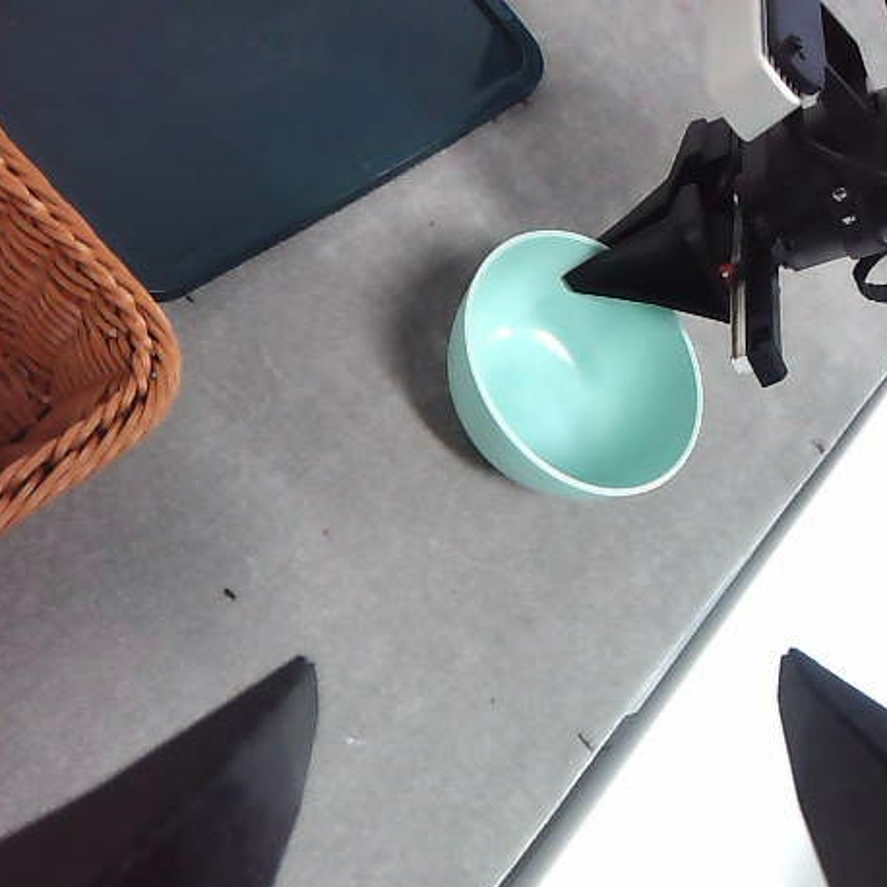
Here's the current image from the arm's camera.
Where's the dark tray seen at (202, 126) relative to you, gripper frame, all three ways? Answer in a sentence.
The dark tray is 151 mm to the left, 75 mm up and 303 mm forward.
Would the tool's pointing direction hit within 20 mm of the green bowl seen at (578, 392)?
Nope.
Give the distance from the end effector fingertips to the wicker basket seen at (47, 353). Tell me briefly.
About 263 mm straight-line.
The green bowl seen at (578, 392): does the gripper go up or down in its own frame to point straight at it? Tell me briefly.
It's down.
